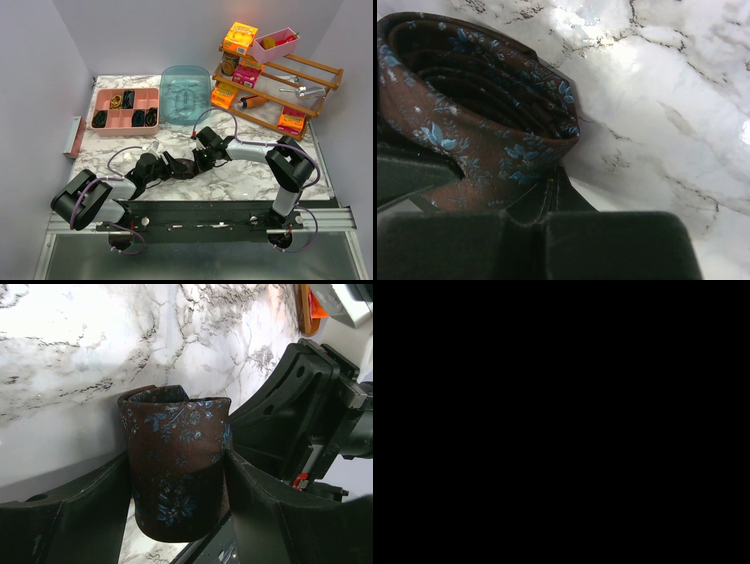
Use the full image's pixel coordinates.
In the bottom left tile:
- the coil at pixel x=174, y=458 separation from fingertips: 3.9 centimeters
